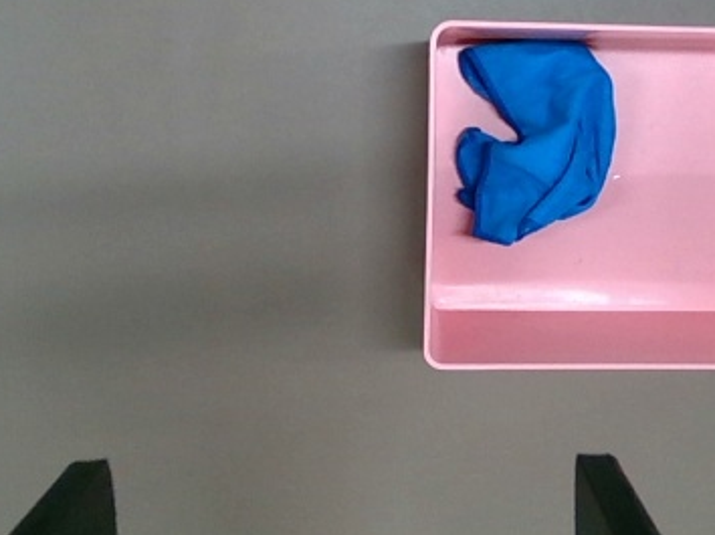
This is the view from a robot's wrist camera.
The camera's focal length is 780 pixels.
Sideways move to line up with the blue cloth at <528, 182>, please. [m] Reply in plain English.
The sideways correction needed to align the end effector with the blue cloth at <528, 182> is 0.113 m to the right.
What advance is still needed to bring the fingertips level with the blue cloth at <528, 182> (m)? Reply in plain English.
The gripper's remaining advance to be level with the blue cloth at <528, 182> is 0.425 m.
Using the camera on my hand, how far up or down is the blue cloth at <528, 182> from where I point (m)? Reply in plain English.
To line the gripper up with the blue cloth at <528, 182> in its own frame, it must move 0.014 m up.
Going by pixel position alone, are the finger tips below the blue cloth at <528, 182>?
Yes.
